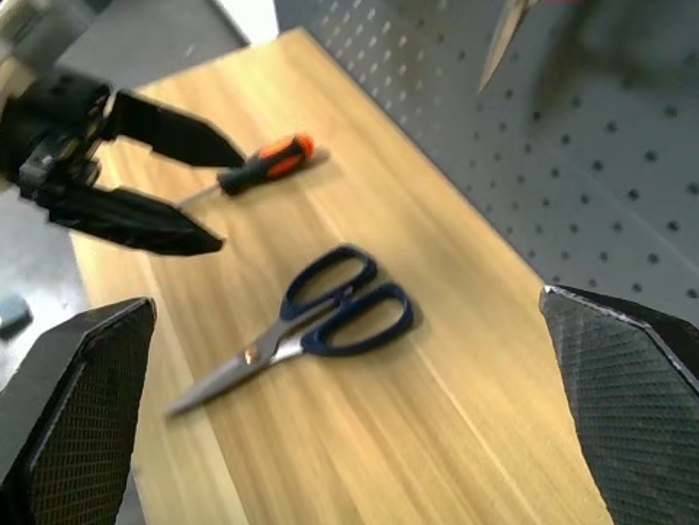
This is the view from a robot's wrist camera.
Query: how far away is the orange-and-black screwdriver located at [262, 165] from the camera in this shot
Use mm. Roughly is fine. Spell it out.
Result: four hundred seventy-two millimetres
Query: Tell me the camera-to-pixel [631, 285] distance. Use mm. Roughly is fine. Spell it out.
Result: three hundred fifteen millimetres
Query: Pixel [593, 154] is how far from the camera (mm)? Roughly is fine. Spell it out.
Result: three hundred millimetres
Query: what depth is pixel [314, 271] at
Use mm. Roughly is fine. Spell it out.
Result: four hundred eleven millimetres
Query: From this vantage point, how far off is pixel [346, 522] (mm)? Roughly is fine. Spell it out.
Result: three hundred five millimetres
